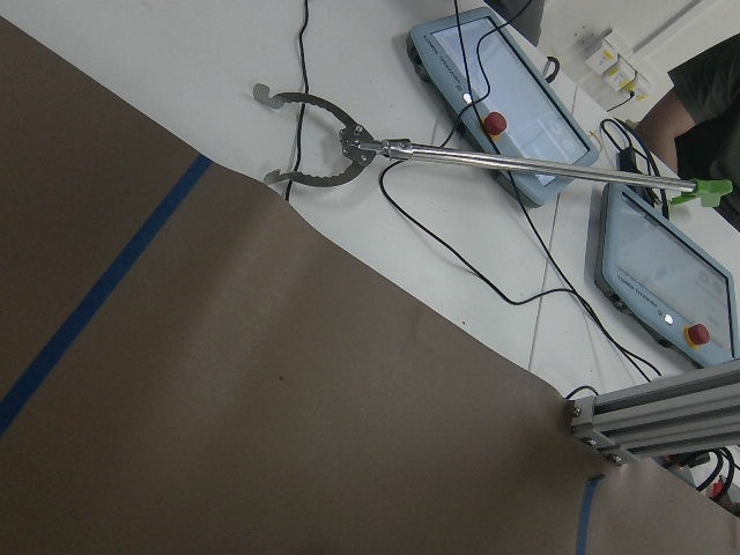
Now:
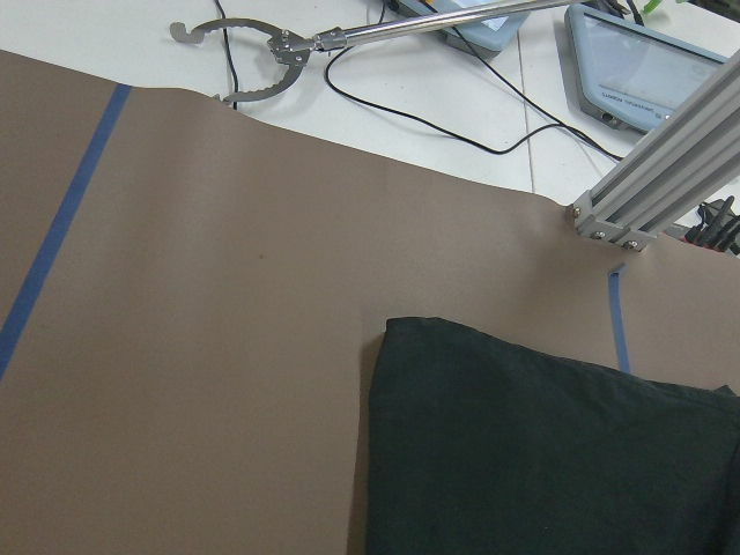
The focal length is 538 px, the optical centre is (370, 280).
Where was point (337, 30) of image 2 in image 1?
[406, 142]
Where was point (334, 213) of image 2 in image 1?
[361, 350]
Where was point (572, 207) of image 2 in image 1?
[573, 405]
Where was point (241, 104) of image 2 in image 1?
[295, 185]
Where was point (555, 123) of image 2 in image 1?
[568, 288]
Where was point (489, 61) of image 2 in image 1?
[528, 210]
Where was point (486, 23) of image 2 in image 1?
[537, 176]
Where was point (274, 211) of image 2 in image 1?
[307, 333]
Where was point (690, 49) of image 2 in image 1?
[702, 255]
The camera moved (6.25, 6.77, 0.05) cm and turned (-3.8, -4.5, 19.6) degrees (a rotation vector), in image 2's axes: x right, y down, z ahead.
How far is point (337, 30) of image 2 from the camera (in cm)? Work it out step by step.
Match in image 1: (406, 142)
Lens distortion: small
Without the rotation = (406, 142) rotated by (3.8, 4.5, -19.6) degrees = (393, 92)
Disparity in y = 92 - 30 = 62 px
Pixels from centre = 92 - 280 = -188 px
Depth = (focal length · move down - pixels from centre · move ahead) / disparity = (538 · 6.77 - (-188) · 0.05) / 62 = (3642.26 - (-9.4)) / 62 = 3651.66 / 62 = 58.9 cm
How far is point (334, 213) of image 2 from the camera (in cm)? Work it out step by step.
Match in image 1: (361, 350)
Lens distortion: small
Without the rotation = (361, 350) rotated by (3.8, 4.5, -19.6) degrees = (420, 307)
Disparity in y = 307 - 213 = 94 px
Pixels from centre = 307 - 280 = 27 px
Depth = (focal length · move down - pixels from centre · move ahead) / disparity = (538 · 6.77 - 27 · 0.05) / 94 = (3642.26 - 1.35) / 94 = 3640.91 / 94 = 38.7 cm
